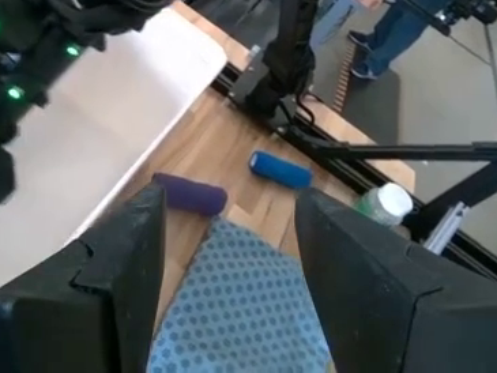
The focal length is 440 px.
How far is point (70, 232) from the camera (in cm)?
51.3
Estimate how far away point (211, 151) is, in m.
0.712
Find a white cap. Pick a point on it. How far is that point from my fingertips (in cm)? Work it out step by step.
Where the fingertips would meet: pixel (238, 209), depth ≈ 11.0 cm
White cap: pixel (395, 202), depth ≈ 65.5 cm
Forward = object depth - fingertip depth = 65.5 - 11.0 = 54.5 cm
Right of the fingertips ≈ 28.5 cm
Down from the fingertips ≈ 8.6 cm
Straight-line distance = √(forward² + right² + down²) = √(54.5² + 28.5² + 8.6²) = 62.1 cm
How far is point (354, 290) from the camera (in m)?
0.077
